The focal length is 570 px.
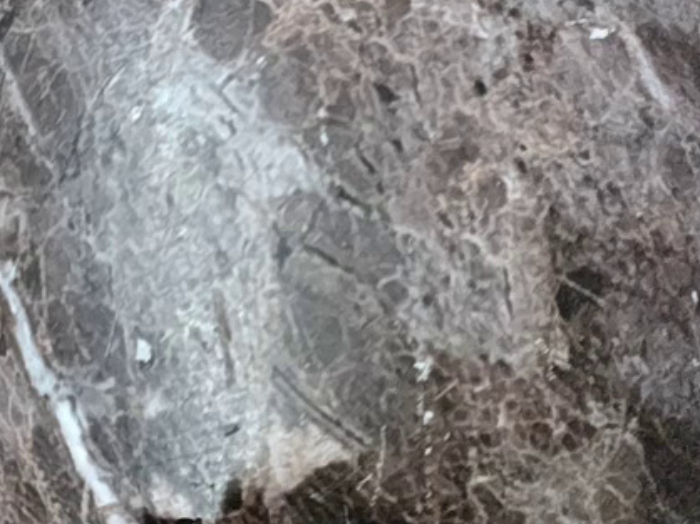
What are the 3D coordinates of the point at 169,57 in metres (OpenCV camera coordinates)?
(-0.036, -0.042, 0.108)

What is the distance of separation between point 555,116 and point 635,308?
0.120 feet

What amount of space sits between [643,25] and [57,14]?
0.13 metres

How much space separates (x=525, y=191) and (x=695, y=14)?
54 millimetres

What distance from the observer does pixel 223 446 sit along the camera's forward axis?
0.10 meters

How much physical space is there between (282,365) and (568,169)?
0.203ft

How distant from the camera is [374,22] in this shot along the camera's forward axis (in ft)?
0.34

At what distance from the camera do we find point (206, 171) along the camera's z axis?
106mm

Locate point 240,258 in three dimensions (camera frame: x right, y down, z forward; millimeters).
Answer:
(-20, -1, 104)

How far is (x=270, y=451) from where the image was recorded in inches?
3.97

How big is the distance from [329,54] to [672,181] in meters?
0.07

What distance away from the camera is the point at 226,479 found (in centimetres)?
10.2

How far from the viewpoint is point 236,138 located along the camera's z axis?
0.10m

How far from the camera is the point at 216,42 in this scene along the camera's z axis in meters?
0.11

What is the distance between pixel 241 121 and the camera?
10.5cm

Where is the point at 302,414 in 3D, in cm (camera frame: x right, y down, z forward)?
(-0.8, 2.7, 10.1)

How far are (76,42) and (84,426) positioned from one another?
0.277 ft

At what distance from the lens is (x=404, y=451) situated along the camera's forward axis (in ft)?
0.32
